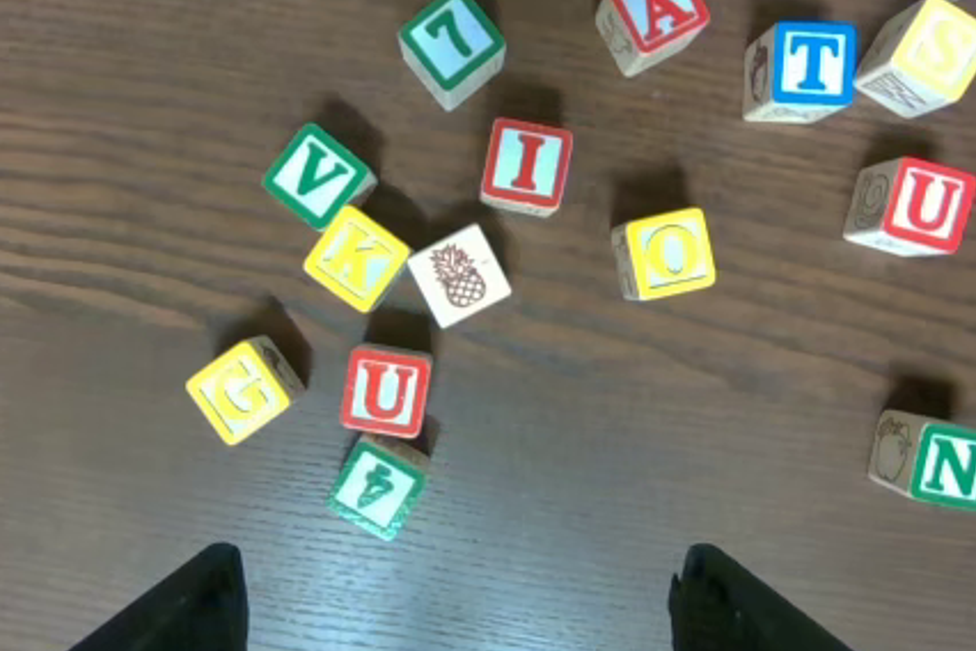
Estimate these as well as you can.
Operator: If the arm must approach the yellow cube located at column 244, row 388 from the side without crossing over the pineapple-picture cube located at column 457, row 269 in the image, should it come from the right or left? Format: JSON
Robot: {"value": "left"}
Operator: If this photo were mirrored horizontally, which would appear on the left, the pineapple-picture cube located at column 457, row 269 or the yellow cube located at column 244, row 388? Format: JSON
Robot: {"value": "the pineapple-picture cube"}
